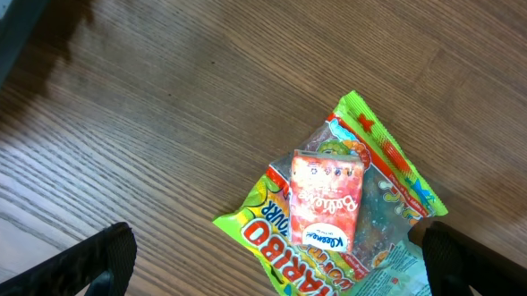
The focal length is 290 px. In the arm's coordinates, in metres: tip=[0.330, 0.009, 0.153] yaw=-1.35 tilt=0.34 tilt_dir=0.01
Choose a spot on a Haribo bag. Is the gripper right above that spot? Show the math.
Haribo bag: pixel (309, 270)
Where the gripper would land: (266, 149)
Error right in the image ≈ 0.036 m
Error up in the image ≈ -0.100 m
Image right, in the arm's axes = (cos(yaw), sin(yaw)) = (cos(-1.35), sin(-1.35)) = (0.219, -0.976)
Image up, in the arm's axes = (-sin(yaw), cos(yaw)) = (0.976, 0.219)
Move = error right × image right + error up × image up = 0.036 × (0.219, -0.976) + (-0.100) × (0.976, 0.219) = (-0.090, -0.057) m
New position = tip + move = (0.330, 0.009) + (-0.090, -0.057) = (0.240, -0.048) m
Length of the move = √((-0.090)² + (-0.057)²) = 0.107 m
Lined up (within 0.02 m)? 0.107 ≥ 0.02, so no
